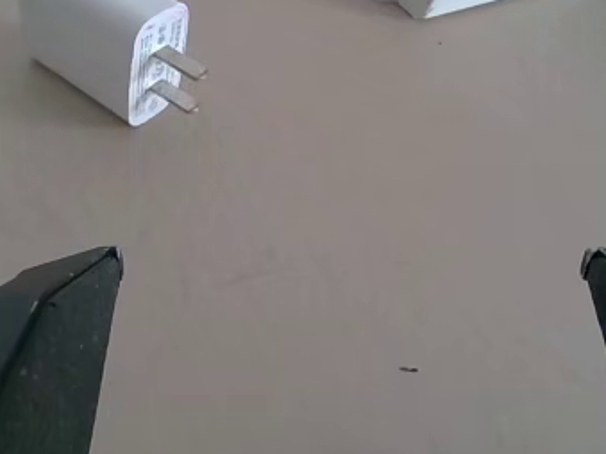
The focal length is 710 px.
(1) Looking at this photo, what's the depth of the white charger near (x=101, y=29)? Answer in centimetres. Round it.
Solution: 20 cm
(2) Looking at this photo, is point (x=353, y=386) farther from the camera than point (x=474, y=286)? (Y/N)
Solution: N
(3) Camera-wise, point (x=469, y=168) or point (x=365, y=261), which is closer?
Solution: point (x=365, y=261)
(4) What's the 3D distance the white charger near (x=101, y=29) to point (x=365, y=261)? Answer in centimetres. Round it.
Solution: 10 cm
(5) Find the depth of point (x=99, y=59). Answer in centimetres. Round it.
Solution: 21 cm
